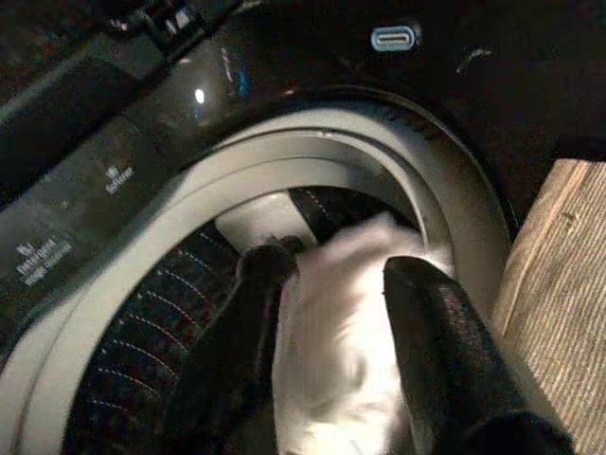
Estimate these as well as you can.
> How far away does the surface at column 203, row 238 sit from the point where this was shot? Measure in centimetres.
50.1
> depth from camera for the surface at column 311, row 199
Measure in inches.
18.6
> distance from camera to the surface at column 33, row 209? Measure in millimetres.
293
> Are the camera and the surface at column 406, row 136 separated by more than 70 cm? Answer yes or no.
no
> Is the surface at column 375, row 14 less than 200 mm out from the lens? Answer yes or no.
no
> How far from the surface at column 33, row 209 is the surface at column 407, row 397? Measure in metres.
0.319
